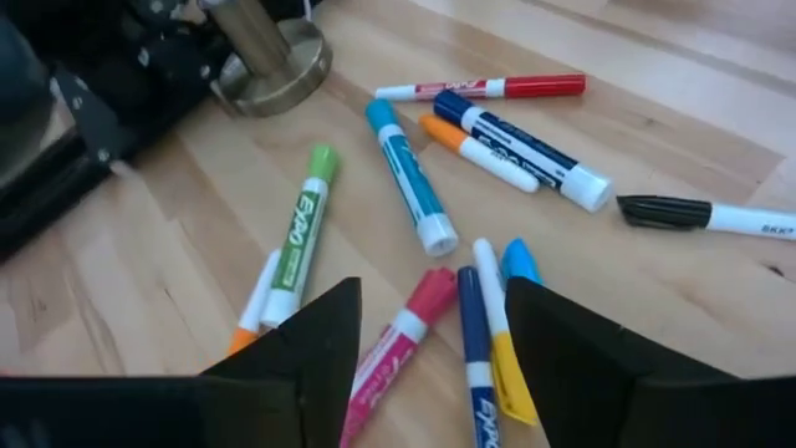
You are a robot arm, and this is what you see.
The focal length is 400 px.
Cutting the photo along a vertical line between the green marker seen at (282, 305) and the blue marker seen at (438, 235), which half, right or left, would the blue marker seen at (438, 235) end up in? Right
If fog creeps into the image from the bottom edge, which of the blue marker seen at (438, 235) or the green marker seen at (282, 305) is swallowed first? The green marker
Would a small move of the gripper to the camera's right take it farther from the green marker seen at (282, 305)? Yes
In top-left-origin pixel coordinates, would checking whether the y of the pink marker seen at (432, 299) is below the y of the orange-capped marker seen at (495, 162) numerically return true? No
